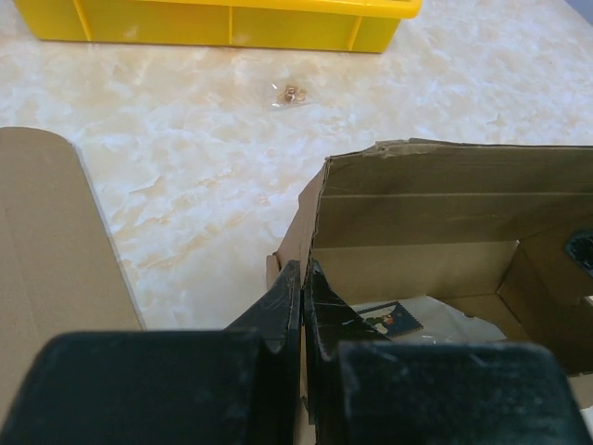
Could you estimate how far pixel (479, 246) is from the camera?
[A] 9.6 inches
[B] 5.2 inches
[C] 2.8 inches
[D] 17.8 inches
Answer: A
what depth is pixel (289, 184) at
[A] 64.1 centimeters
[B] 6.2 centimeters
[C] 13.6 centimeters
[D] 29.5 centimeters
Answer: D
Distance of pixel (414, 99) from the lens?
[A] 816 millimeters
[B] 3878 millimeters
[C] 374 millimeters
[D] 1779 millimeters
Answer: C
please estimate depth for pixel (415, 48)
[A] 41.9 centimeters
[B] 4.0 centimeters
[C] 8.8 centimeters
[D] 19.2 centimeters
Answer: A
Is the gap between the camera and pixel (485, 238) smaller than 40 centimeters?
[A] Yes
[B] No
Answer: A
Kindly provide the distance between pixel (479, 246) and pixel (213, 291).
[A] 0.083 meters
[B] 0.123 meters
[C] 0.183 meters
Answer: C
